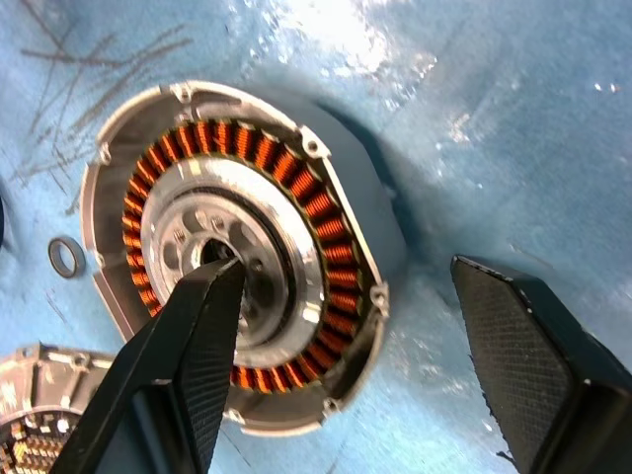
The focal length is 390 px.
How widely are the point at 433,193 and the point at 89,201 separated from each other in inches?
4.18

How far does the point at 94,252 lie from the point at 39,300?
9.5 centimetres

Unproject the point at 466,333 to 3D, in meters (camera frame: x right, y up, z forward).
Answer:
(0.043, -0.027, 0.110)

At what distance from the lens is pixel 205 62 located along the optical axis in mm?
121

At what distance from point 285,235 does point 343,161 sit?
0.86 inches

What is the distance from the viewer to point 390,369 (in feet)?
0.41

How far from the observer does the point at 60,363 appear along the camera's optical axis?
0.401ft

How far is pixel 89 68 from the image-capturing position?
0.466 feet

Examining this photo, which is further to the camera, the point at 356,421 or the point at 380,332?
the point at 356,421

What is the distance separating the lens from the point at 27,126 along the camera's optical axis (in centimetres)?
16.6

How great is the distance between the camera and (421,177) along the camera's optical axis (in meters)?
0.10

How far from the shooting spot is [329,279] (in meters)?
0.09

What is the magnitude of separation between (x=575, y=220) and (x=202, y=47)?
11.5cm

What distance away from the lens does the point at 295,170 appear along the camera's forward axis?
0.298 feet

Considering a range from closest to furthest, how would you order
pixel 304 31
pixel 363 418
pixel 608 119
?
pixel 608 119, pixel 304 31, pixel 363 418

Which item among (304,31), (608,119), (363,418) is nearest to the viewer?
(608,119)

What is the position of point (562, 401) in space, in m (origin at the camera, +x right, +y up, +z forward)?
(0.039, -0.025, 0.061)

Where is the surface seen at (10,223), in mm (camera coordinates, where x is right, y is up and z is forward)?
(-147, 8, 185)

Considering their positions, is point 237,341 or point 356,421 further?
point 356,421

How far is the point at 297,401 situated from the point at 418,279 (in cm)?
4.8

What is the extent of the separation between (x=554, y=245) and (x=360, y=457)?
10.4 centimetres

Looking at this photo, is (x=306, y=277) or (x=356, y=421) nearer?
(x=306, y=277)

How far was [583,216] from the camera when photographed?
90 mm
